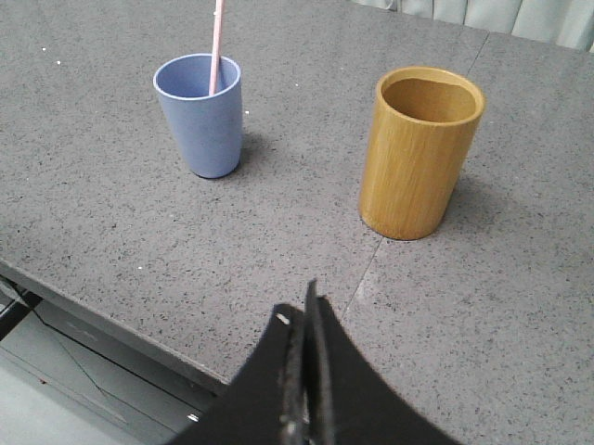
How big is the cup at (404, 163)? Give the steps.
Real span ~ 14.9 cm
Edges: (379, 232), (441, 68)
Apparent span = sqrt((441 - 379)**2 + (232 - 68)**2) = 175 px
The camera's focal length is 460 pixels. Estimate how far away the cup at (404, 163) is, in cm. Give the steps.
Distance from the camera = focal length * real span / apparent span = 460 * 14.9 / 175 = 39.2 cm
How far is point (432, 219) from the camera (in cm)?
40.6
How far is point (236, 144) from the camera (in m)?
0.459
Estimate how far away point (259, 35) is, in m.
0.692
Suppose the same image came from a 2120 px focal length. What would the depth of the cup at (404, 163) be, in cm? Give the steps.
Distance from the camera = focal length * real span / apparent span = 2120 * 14.9 / 175 = 180.5 cm
